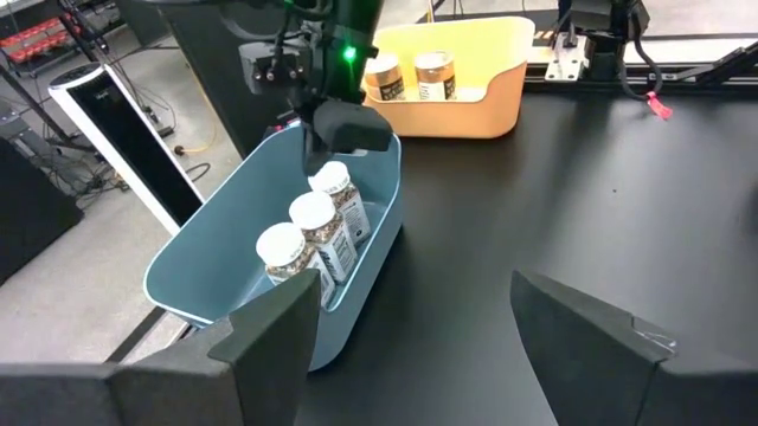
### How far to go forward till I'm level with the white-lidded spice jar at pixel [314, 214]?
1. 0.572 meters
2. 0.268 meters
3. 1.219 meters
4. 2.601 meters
2

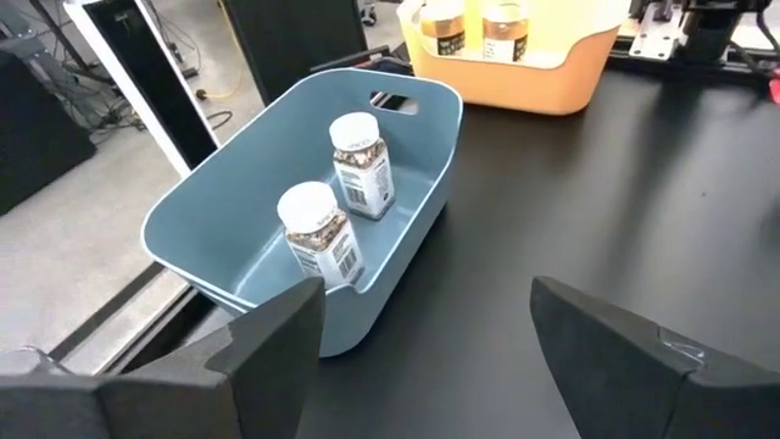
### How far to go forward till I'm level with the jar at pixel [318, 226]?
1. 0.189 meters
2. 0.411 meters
1

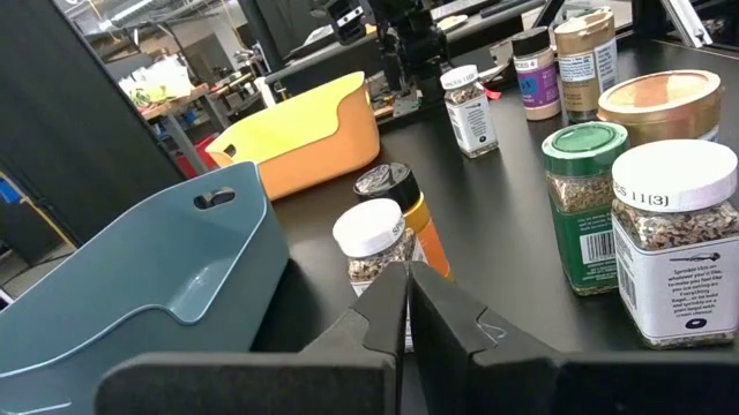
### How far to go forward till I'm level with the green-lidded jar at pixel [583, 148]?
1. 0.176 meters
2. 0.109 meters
2

